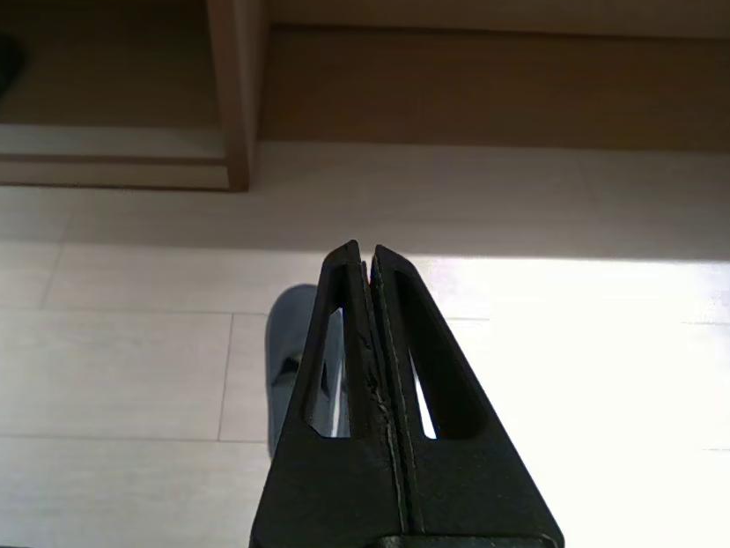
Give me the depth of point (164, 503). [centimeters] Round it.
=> 67 centimeters.
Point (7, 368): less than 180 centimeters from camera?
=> Yes.
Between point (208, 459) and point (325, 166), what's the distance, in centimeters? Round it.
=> 56 centimeters.
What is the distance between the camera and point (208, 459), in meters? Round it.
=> 0.70 meters.
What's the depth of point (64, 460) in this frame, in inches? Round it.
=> 27 inches.
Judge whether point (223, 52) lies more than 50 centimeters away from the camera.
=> Yes.
